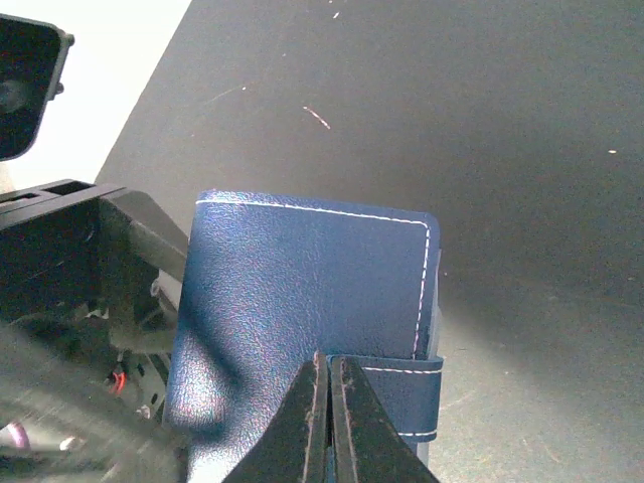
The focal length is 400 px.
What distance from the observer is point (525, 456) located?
0.20 metres

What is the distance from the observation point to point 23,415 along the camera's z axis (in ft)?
0.29

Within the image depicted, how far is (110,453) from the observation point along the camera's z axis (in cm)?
9.1

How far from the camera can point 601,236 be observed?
0.20m

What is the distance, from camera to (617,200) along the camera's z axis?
20.2 centimetres

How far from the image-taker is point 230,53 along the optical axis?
0.44 meters

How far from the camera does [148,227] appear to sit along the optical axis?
142mm

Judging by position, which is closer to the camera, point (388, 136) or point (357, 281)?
point (357, 281)

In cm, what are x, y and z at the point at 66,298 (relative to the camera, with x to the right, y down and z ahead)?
(-9.3, 2.1, 14.5)

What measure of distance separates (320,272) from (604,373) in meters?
0.17

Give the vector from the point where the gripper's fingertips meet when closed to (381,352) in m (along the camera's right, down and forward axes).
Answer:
(0.014, -0.004, 0.010)

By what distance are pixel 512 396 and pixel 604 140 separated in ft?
0.48

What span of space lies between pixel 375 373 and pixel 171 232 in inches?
3.55

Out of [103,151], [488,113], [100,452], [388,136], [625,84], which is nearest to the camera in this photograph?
[100,452]

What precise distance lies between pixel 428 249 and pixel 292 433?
0.07 m

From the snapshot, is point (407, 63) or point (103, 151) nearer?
point (407, 63)

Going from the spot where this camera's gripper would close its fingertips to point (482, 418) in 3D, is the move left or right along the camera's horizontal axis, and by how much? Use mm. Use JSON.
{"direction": "right", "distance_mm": 87}

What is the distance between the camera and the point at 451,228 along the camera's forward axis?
248 millimetres

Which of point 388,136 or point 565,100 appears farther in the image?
point 388,136

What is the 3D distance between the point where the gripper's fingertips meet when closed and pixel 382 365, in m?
0.02

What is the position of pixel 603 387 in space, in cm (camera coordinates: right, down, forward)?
(13.7, 7.0, 18.7)

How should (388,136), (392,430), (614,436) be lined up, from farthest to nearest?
(388,136)
(614,436)
(392,430)

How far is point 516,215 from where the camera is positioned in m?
0.23

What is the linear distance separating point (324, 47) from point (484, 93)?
0.529 ft

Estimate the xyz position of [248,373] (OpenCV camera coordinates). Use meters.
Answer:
(-0.019, 0.035, 0.105)

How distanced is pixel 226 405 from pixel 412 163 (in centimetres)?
21.6

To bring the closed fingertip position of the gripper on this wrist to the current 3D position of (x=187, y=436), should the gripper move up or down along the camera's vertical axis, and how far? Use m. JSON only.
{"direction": "down", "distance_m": 0.019}
